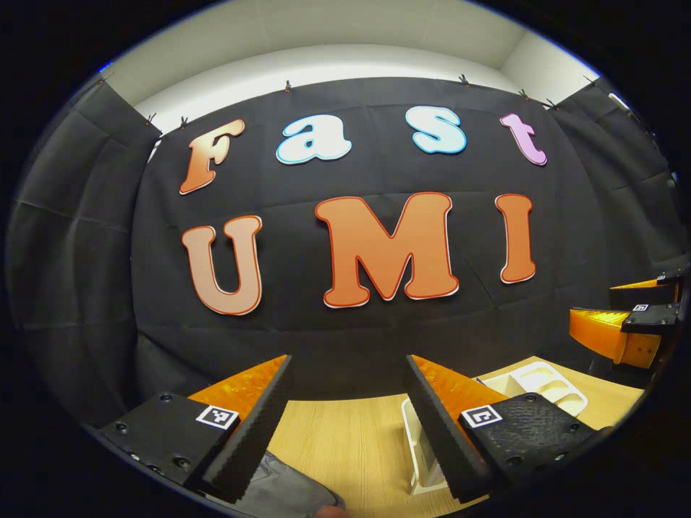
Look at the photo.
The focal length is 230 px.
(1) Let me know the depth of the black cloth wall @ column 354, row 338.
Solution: Somewhere near 62.1 centimeters.
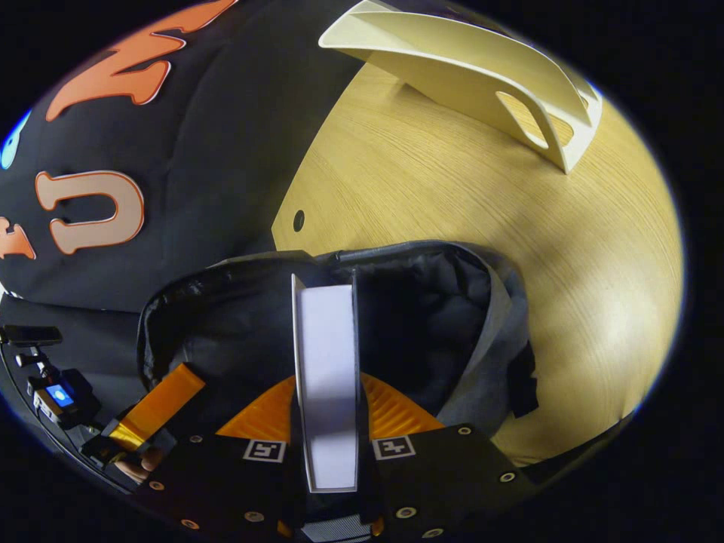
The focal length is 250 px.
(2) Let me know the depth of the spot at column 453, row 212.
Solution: Somewhere near 24.7 centimeters.
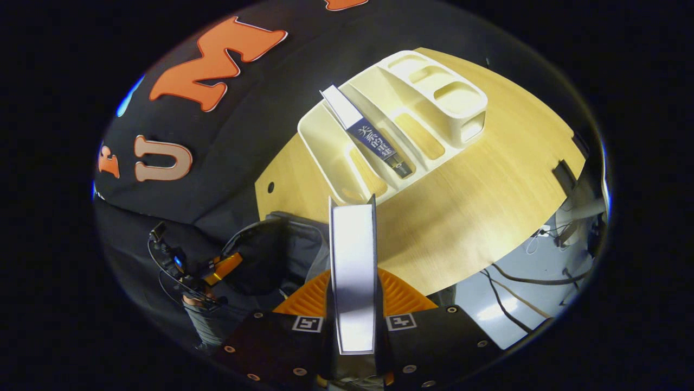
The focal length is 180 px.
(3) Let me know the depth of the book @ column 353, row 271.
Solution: Somewhere near 11.4 centimeters.
